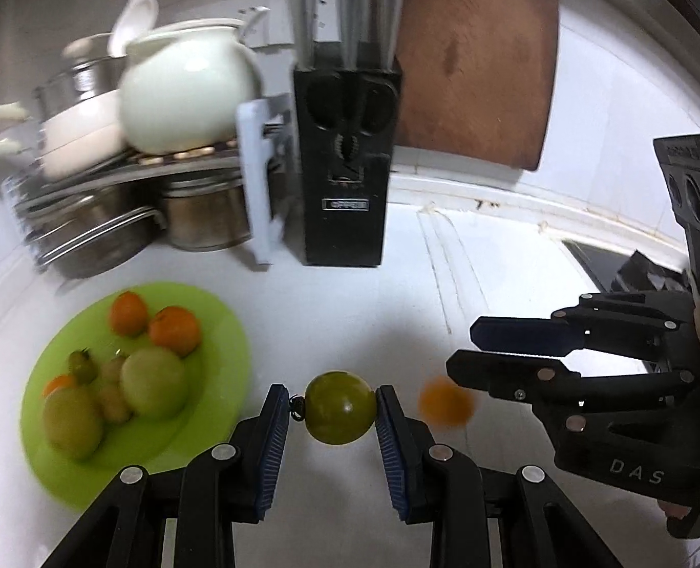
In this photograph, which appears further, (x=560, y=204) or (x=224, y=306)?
(x=560, y=204)

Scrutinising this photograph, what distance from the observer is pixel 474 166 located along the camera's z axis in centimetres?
43.8

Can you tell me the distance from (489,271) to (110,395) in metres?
0.38

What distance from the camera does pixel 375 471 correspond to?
16.6 centimetres

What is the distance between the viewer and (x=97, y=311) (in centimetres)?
23.4

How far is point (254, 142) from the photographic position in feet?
0.74

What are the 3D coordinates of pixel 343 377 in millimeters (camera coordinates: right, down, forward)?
(-2, 34, 111)

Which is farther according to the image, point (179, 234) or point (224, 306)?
point (179, 234)

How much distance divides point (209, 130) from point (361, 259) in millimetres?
196

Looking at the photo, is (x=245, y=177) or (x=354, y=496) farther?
(x=245, y=177)

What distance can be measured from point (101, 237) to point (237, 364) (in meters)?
0.27

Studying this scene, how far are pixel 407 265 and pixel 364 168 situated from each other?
0.12 meters

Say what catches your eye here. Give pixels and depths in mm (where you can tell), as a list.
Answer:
- wooden board (479,59)
- black knife block (343,171): 274 mm
- white teapot (186,105): 208 mm
- green tomato (339,408): 102 mm
- orange (445,407)
- lime-green plate (227,335): 225 mm

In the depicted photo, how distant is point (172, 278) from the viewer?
1.009 feet

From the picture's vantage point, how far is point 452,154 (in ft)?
1.41

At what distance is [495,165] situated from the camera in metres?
0.43

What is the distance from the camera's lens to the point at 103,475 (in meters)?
0.13

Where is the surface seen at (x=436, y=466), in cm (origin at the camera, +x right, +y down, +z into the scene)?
(2.3, 4.6, 6.9)
